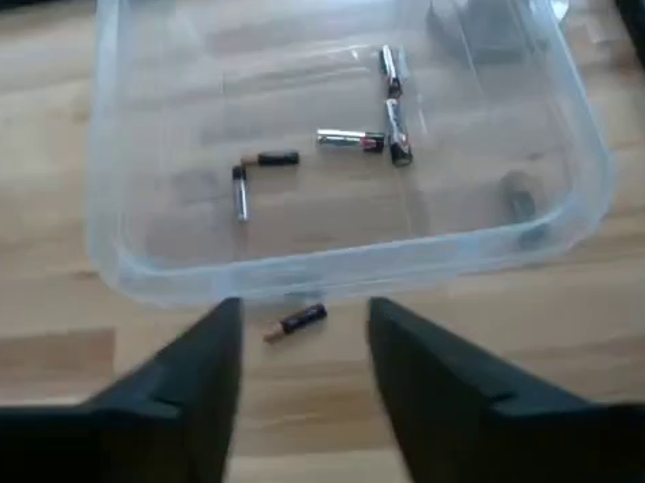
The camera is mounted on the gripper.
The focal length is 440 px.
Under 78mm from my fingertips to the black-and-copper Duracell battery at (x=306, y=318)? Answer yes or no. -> No.
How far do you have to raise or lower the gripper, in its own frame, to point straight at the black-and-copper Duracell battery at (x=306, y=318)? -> 97mm down.
